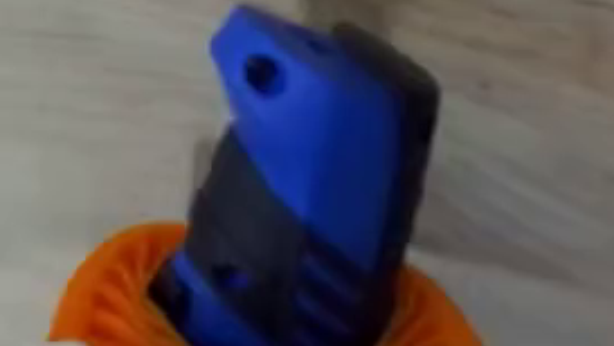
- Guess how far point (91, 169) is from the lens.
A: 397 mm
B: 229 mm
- B
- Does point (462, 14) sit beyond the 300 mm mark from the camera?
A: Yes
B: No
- B
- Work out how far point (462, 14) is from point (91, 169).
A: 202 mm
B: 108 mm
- B
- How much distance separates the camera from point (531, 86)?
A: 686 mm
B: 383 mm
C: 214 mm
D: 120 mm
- C
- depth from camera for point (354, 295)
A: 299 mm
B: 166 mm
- B
